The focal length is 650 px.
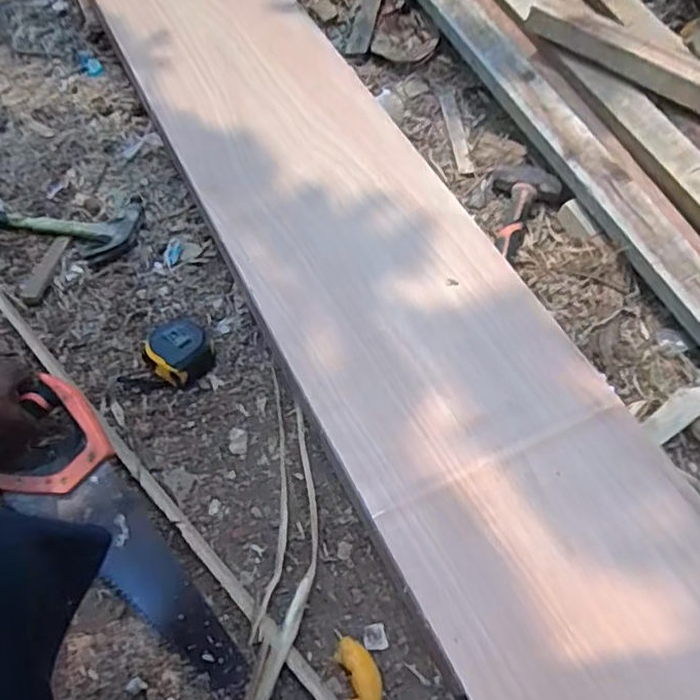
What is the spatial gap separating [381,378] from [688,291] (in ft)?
1.333

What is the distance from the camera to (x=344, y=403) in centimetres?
74.2

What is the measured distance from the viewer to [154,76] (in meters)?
1.038

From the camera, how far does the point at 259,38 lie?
1112 millimetres

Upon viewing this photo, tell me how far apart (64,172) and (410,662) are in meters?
0.860

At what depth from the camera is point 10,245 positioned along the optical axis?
912 mm

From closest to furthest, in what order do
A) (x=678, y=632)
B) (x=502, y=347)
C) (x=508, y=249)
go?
1. (x=678, y=632)
2. (x=502, y=347)
3. (x=508, y=249)

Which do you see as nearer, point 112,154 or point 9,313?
point 9,313

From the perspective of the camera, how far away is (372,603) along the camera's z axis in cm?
66.7

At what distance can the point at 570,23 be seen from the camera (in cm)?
100.3

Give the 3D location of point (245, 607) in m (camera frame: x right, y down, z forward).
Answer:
(-0.106, 0.261, 0.644)

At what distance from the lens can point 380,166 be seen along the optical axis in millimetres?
969

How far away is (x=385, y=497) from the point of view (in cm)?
68.7

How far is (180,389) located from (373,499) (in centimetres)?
27.8

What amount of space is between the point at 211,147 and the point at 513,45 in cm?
50.1

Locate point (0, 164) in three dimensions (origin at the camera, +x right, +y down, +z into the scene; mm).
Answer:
(-554, -294, 1008)

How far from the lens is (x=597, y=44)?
3.246 ft

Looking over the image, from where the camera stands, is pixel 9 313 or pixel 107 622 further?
pixel 9 313

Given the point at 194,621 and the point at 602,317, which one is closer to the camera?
the point at 194,621

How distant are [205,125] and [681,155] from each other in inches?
27.23

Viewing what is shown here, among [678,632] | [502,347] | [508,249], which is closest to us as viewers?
[678,632]

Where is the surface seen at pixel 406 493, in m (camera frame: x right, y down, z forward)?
(0.059, 0.154, 0.692)

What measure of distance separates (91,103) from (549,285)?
810mm
